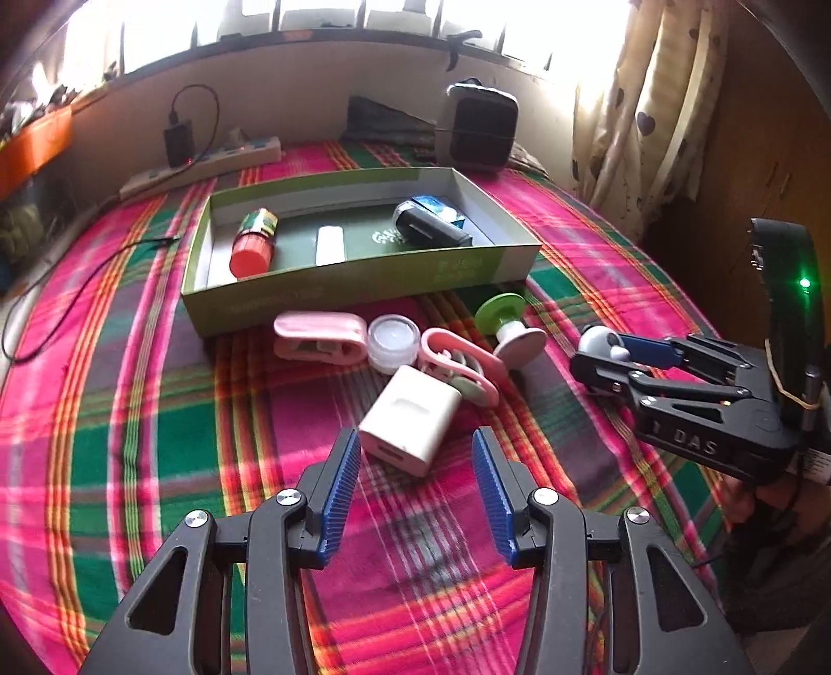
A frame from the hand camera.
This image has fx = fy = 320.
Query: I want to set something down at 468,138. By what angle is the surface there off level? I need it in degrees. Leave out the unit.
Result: 85
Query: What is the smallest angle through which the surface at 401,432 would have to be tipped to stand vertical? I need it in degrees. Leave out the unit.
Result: 86
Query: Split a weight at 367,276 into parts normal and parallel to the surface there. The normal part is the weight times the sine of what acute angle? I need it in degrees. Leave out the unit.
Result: 2
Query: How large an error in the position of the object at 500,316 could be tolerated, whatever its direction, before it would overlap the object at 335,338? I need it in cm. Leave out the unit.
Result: 6.4
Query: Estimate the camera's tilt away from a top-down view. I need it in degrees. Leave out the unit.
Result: 43
